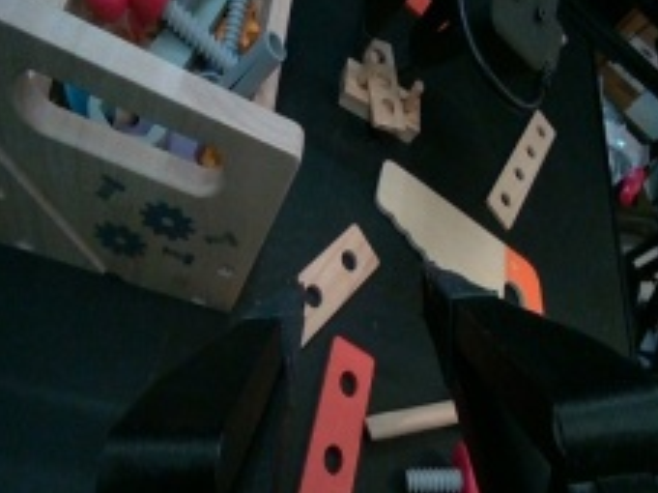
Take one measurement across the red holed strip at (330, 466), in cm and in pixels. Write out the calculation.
Real size: about 2.9 cm
Endpoints: (306, 461), (354, 471)
Size in pixels = sqrt((354 - 306)^2 + (471 - 461)^2) = 49 px
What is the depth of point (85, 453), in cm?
21.1
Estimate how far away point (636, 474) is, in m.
0.071
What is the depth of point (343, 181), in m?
0.338
